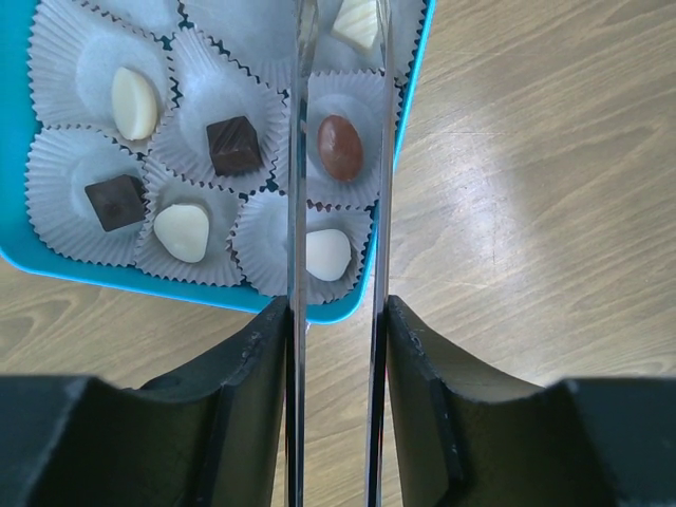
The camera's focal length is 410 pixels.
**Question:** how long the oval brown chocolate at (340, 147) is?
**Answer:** around 1.4 in

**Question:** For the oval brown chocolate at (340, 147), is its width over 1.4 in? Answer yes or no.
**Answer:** no

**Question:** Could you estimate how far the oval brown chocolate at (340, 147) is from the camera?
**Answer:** around 9.0 in

